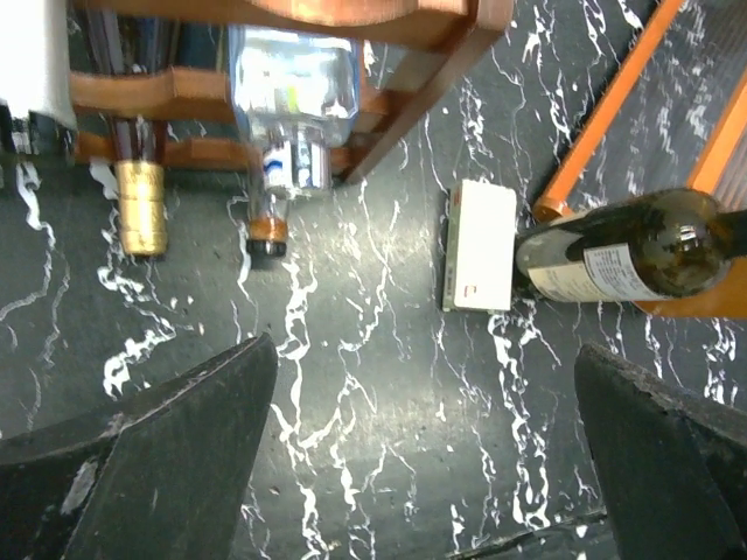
### Closer to the TCP: the wine rack at (447, 29) or the bottle at (647, 247)?
wine rack

